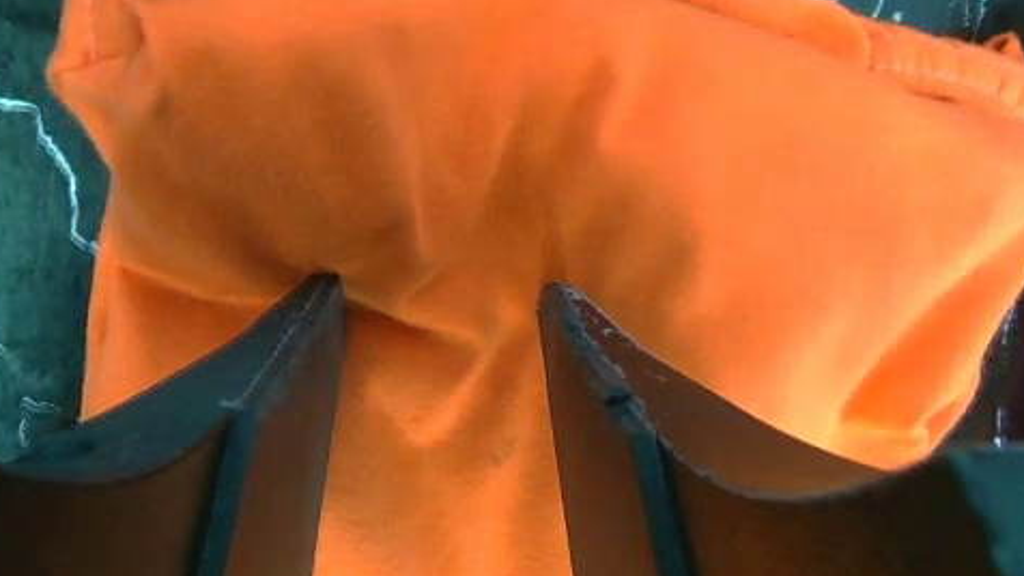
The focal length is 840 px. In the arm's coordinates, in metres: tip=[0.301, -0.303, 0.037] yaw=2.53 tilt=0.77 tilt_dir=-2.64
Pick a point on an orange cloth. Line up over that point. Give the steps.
Orange cloth: at (394, 44)
Where the gripper would land: (442, 305)
Offset right in the image: about -0.013 m
Offset up in the image: about 0.046 m
Image right, in the arm's axes = (cos(yaw), sin(yaw)) = (cos(2.53), sin(2.53)) = (-0.819, 0.574)
Image up, in the arm's axes = (-sin(yaw), cos(yaw)) = (-0.574, -0.819)
Move = offset right * image right + offset up * image up = -0.013 * (-0.819, 0.574) + 0.046 * (-0.574, -0.819) = (-0.016, -0.045) m
New position = tip + move = (0.301, -0.303) + (-0.016, -0.045) = (0.285, -0.348) m
Length of the move = sqrt((-0.016)^2 + (-0.045)^2) = 0.048 m
Lined up before the move (within 0.02 m)? 0.048 >= 0.02, so no
